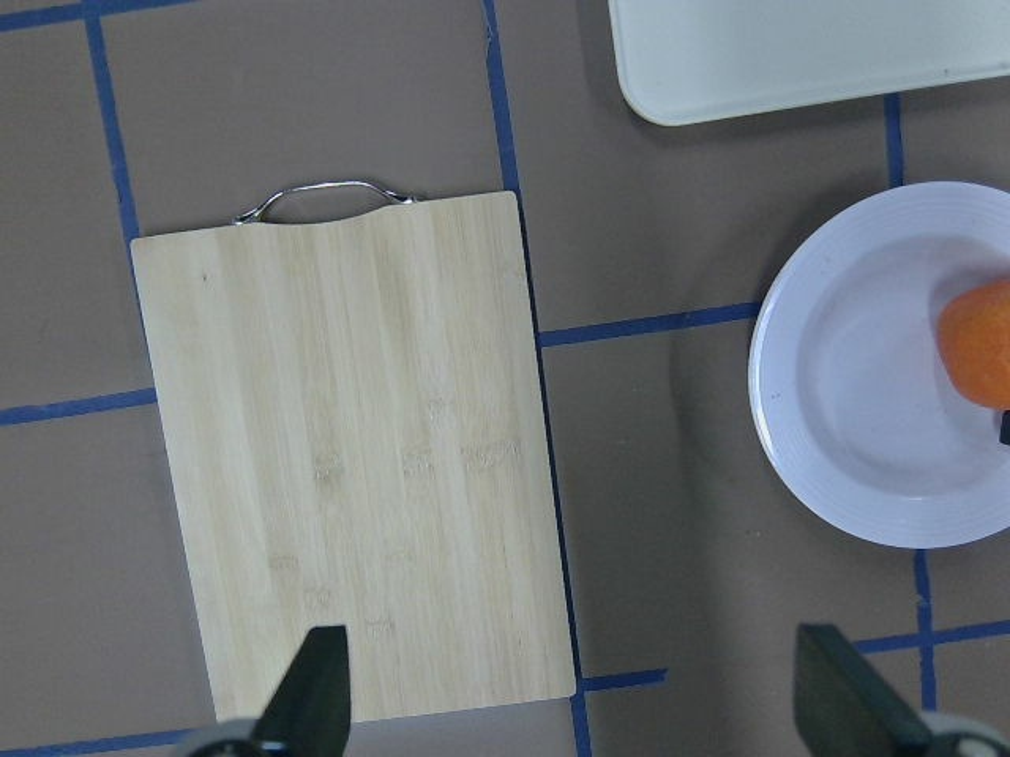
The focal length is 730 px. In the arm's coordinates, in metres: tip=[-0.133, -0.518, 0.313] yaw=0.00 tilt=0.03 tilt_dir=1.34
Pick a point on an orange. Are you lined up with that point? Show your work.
Orange: at (972, 330)
Spot straight below the gripper: (528, 431)
Gap right in the picture: about 0.265 m
Gap up in the picture: about 0.062 m
Picture right, in the arm's axes = (cos(yaw), sin(yaw)) = (cos(0.00), sin(0.00)) = (1.000, 0.000)
Picture up, in the arm's axes = (-sin(yaw), cos(yaw)) = (0.000, 1.000)
Move = gap right * picture right + gap up * picture up = 0.265 * (1.000, 0.000) + 0.062 * (0.000, 1.000) = (0.265, 0.062) m
Target = tip + move = (-0.133, -0.518) + (0.265, 0.062) = (0.132, -0.456) m
Distance to move = sqrt(0.265^2 + 0.062^2) = 0.272 m
Lined up (within 0.02 m)? 0.272 >= 0.02, so no
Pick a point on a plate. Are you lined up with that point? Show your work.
Plate: at (868, 432)
Spot straight below the gripper: (528, 431)
Gap right in the picture: about 0.217 m
Gap up in the picture: about -0.003 m
Picture right, in the arm's axes = (cos(yaw), sin(yaw)) = (cos(0.00), sin(0.00)) = (1.000, 0.000)
Picture up, in the arm's axes = (-sin(yaw), cos(yaw)) = (0.000, 1.000)
Move = gap right * picture right + gap up * picture up = 0.217 * (1.000, 0.000) + (-0.003) * (0.000, 1.000) = (0.217, -0.003) m
Target = tip + move = (-0.133, -0.518) + (0.217, -0.003) = (0.084, -0.521) m
Distance to move = sqrt(0.217^2 + (-0.003)^2) = 0.217 m
Lined up (within 0.02 m)? 0.217 >= 0.02, so no
